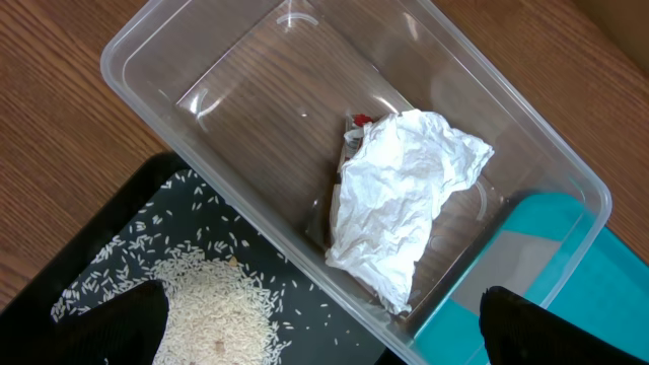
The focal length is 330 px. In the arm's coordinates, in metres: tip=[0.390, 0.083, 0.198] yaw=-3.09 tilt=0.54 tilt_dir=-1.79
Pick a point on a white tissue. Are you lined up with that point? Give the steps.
White tissue: at (420, 160)
Where the gripper would land: (294, 249)
Offset right in the picture ~ 0.108 m
Offset up in the picture ~ 0.067 m
Picture right, in the arm's axes = (cos(yaw), sin(yaw)) = (cos(-3.09), sin(-3.09)) = (-0.999, -0.052)
Picture up, in the arm's axes = (-sin(yaw), cos(yaw)) = (0.052, -0.999)
Move = offset right * picture right + offset up * picture up = 0.108 * (-0.999, -0.052) + 0.067 * (0.052, -0.999) = (-0.104, -0.073) m
Goal = tip + move = (0.390, 0.083) + (-0.104, -0.073) = (0.286, 0.010) m
Distance to move = sqrt((-0.104)**2 + (-0.073)**2) = 0.127 m
Lined up (within 0.02 m)? 0.127 >= 0.02, so no
